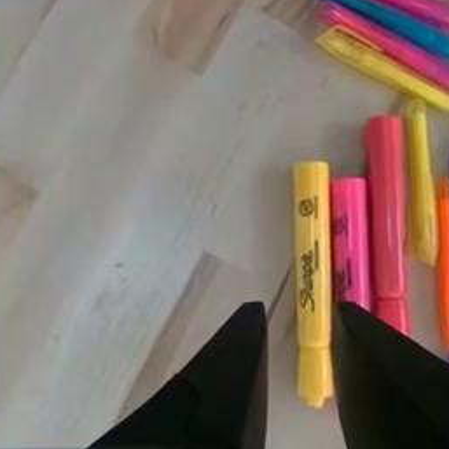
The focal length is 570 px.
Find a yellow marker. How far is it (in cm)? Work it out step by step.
Location: (310, 282)
Edges: (311, 161), (314, 406)
Span in pixels = sqrt((314 - 311)^2 + (406 - 161)^2) = 245 px
Real span: about 12.0 cm
Depth = focal length * real span / span in pixels = 570 * 12.0 / 245 = 27.9 cm
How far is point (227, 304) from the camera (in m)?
0.290
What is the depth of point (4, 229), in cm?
28.4
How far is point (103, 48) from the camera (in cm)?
29.7
